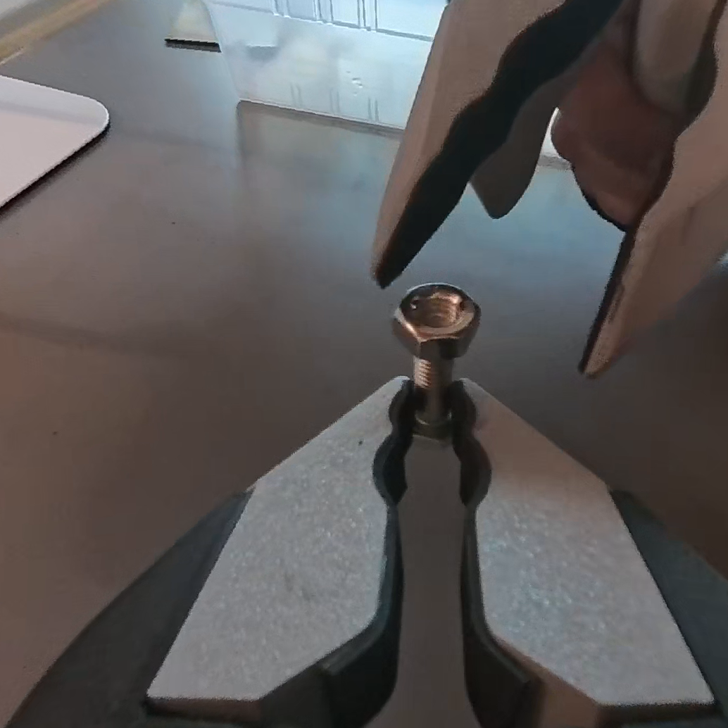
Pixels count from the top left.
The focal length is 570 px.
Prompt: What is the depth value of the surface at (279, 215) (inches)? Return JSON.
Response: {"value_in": 11.9}

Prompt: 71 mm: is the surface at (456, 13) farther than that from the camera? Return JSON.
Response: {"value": true}

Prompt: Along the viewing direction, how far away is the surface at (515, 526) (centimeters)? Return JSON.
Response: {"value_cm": 8.3}

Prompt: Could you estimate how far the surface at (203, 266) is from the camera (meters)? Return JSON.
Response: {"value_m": 0.277}

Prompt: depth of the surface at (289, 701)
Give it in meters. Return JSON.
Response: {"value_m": 0.062}

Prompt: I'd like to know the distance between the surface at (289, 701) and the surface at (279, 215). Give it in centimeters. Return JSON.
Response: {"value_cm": 26.6}

